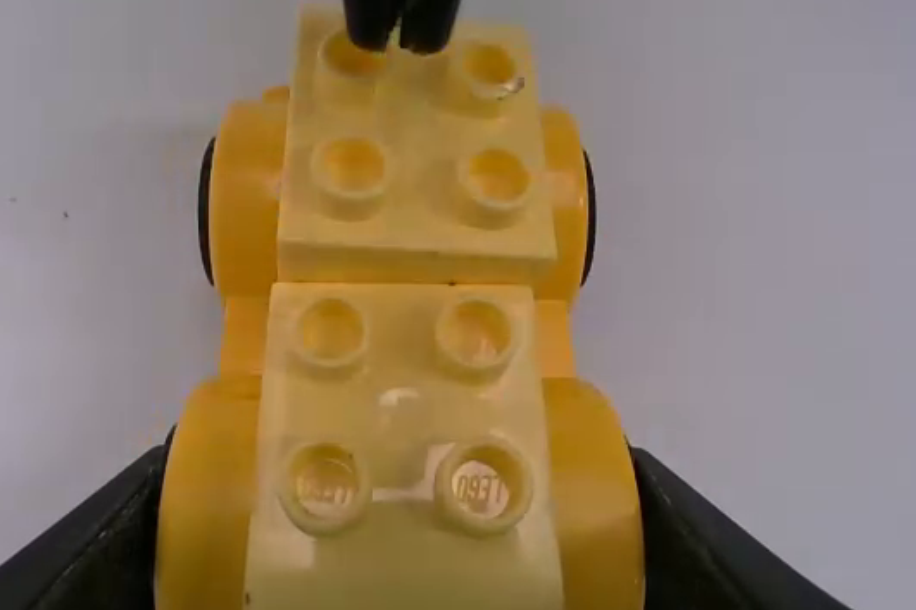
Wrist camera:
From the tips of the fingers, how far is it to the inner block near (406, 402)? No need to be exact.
3 cm away.
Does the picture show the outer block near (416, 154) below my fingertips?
No.
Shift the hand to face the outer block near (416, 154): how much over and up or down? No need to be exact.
Adjust 0 cm to the right and 5 cm up.
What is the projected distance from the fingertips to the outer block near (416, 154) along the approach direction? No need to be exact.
Roughly 1 cm ahead of the tips.
